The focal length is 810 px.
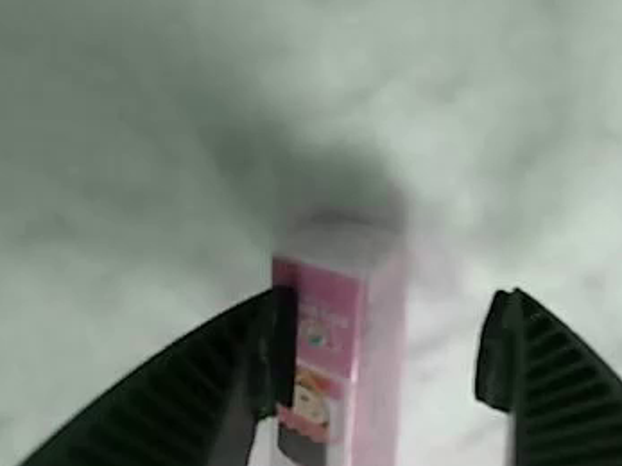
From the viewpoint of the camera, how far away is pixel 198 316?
15.7cm

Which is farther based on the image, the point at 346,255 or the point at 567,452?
the point at 346,255

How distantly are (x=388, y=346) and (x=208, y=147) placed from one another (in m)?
0.05

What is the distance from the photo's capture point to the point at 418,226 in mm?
144

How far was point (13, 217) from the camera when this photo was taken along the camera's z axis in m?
0.15

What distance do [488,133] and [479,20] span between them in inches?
0.75

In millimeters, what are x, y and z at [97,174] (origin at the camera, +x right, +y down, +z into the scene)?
(-38, -10, 145)

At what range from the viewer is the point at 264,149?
14.0 centimetres

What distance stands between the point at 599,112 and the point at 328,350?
59mm

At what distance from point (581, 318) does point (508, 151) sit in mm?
37

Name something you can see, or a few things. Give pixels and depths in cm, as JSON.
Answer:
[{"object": "eraser", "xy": [339, 370], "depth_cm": 12.9}]

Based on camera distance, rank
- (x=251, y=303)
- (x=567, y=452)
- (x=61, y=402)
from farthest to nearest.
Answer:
1. (x=61, y=402)
2. (x=251, y=303)
3. (x=567, y=452)

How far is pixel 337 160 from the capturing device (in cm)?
14.0

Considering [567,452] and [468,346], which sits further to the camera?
[468,346]

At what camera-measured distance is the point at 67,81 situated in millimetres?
138

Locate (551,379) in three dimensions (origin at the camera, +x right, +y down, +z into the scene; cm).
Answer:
(3.2, 1.9, 10.7)

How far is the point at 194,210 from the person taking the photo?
147mm

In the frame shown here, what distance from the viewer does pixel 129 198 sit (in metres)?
0.15
